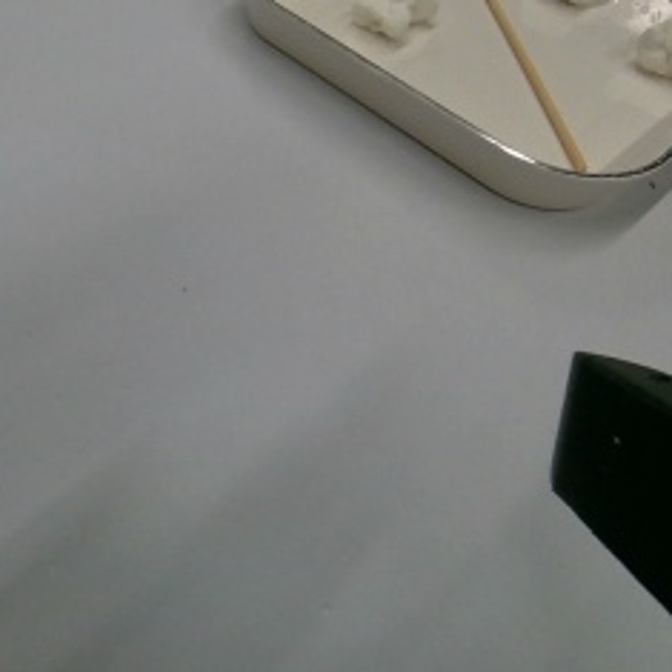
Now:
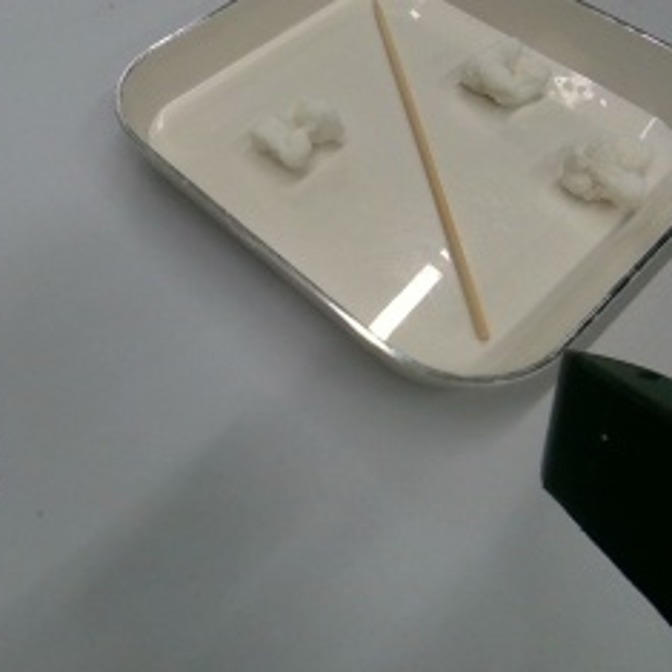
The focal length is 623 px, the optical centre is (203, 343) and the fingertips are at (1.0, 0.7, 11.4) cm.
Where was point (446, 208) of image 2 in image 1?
[536, 76]
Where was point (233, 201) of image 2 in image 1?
[350, 44]
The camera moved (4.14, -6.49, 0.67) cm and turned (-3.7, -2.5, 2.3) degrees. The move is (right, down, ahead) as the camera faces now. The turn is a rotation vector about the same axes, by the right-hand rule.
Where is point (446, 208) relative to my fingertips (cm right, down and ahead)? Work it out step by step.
Same point in image 1: (536, 76)
Lens distortion: small
Without the rotation = (536, 76) rotated by (3.7, 2.5, -2.3) degrees = (571, 5)
Parallax in y = 5 - 208 = -203 px
Pixels from centre = 5 - 343 = -338 px
Depth = (focal length * move down - pixels from centre * move ahead) / parallax = (623 * (-6.49) - (-338) * 0.67) / (-203) = (-4043.27 - (-226.46)) / (-203) = -3816.81 / (-203) = 18.8 cm
Right of the camera = (x - centre x) * depth / focal length = (446 - 203) * 18.8 / 623 = 7.3 cm
Down from the camera = (y - centre y) * depth / focal length = (208 - 343) * 18.8 / 623 = -4.1 cm
From the fingertips = (right, down, depth) - fingertips = (7.3, -4.1, 18.8) - (1.0, 0.7, 11.4) = (6.3, -4.8, 7.4) cm
Between the fingers? no
